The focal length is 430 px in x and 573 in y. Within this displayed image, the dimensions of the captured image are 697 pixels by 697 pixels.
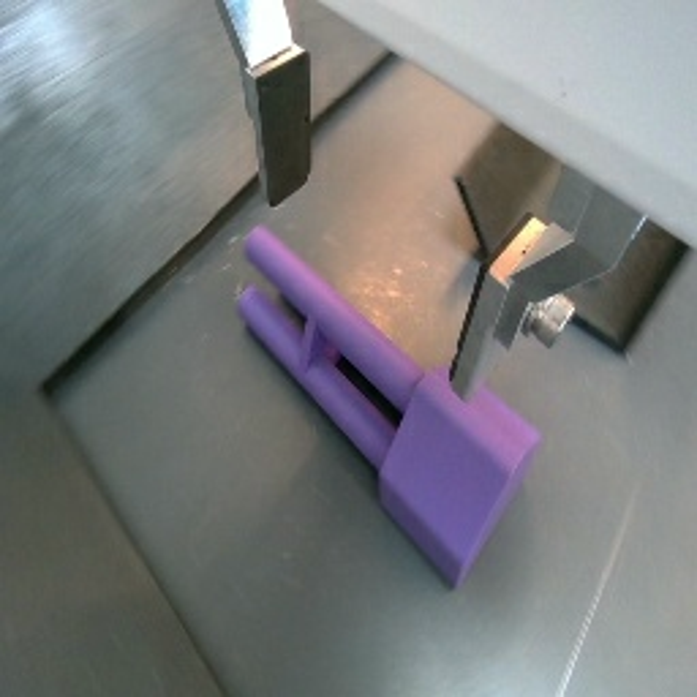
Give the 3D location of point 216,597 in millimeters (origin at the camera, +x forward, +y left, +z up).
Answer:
(178, 52, -78)

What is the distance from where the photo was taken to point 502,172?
0.244 metres

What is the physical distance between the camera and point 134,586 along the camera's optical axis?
0.553 ft

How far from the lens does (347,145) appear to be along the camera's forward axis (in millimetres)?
305

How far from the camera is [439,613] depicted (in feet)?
0.557

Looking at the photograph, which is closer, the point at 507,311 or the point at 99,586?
the point at 507,311

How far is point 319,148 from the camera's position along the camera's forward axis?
1.004ft

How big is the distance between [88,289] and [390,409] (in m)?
0.172

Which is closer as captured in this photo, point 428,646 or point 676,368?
point 428,646

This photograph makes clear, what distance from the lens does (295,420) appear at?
21.2 centimetres

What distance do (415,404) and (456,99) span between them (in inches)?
9.20

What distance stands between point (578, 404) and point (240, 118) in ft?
0.773

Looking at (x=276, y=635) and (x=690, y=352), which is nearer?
(x=276, y=635)

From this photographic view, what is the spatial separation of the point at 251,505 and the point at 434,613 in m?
0.086

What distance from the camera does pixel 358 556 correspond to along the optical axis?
0.182 metres

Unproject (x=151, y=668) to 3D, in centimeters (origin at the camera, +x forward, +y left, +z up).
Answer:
(14.9, 6.7, -8.4)

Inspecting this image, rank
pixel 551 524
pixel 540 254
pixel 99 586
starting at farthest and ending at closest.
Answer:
pixel 551 524 > pixel 99 586 > pixel 540 254

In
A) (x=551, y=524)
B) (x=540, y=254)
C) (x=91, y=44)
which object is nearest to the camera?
(x=540, y=254)

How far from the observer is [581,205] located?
89mm

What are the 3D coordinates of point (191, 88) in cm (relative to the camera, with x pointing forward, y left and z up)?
(26.3, 9.2, 12.3)

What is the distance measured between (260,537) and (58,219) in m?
0.168

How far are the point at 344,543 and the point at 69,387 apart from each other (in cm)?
16.4

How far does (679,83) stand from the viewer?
0.170ft
